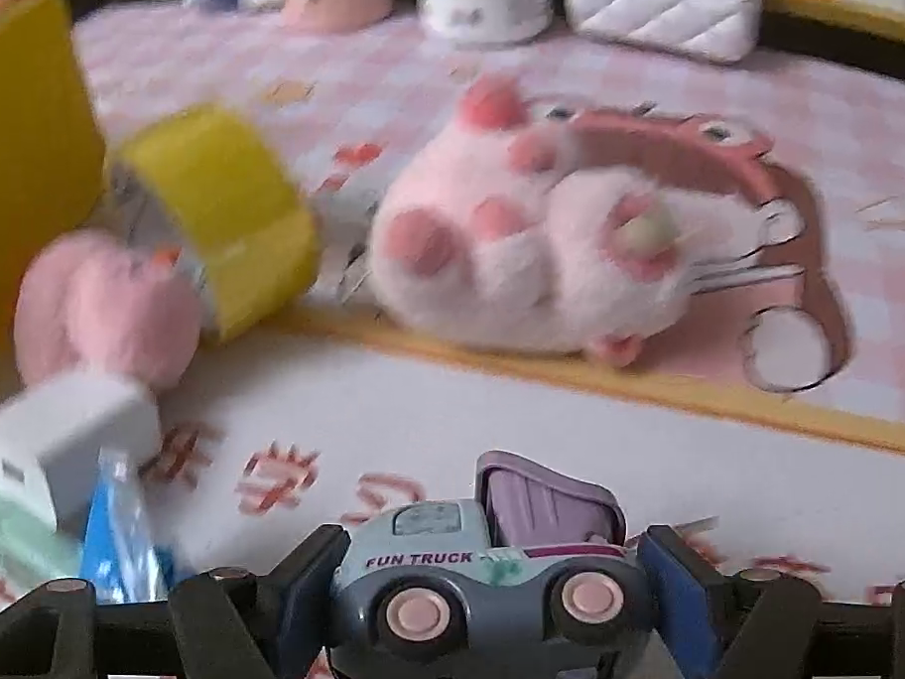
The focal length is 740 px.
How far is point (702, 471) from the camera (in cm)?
22.4
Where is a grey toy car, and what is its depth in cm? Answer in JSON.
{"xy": [508, 599], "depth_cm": 11.3}
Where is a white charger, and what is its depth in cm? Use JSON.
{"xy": [40, 442], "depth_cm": 19.0}
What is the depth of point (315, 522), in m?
0.21
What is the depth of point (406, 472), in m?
0.23
